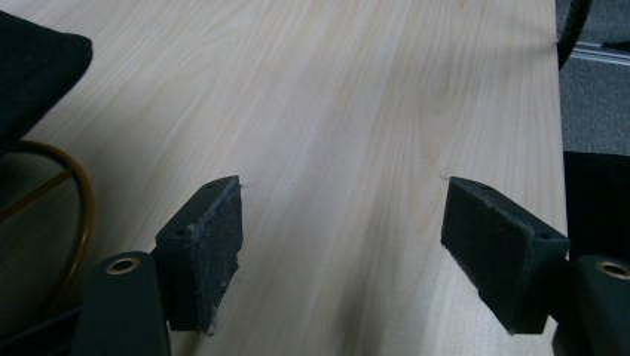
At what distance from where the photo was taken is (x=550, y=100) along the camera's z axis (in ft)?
0.661

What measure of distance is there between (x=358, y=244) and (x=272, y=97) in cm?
11.6

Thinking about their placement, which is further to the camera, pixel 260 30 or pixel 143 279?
pixel 260 30

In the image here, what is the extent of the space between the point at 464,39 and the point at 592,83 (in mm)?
1231

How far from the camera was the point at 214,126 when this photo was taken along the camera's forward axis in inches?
8.18

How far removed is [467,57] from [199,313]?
0.234m

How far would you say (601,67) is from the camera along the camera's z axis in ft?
3.740

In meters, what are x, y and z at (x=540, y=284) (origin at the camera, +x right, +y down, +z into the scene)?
(0.049, 0.023, 0.070)

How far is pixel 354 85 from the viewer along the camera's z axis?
8.62 inches

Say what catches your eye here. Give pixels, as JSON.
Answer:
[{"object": "thin yellow-brown hoop", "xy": [78, 200]}]

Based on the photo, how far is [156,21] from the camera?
274mm

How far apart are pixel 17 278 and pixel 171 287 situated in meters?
0.153

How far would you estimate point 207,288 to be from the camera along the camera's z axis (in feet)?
0.253

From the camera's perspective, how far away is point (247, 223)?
172mm

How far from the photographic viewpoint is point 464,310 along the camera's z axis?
0.468 feet

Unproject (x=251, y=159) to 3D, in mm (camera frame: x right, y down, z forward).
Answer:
(-38, -11, 193)

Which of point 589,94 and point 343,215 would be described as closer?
point 343,215
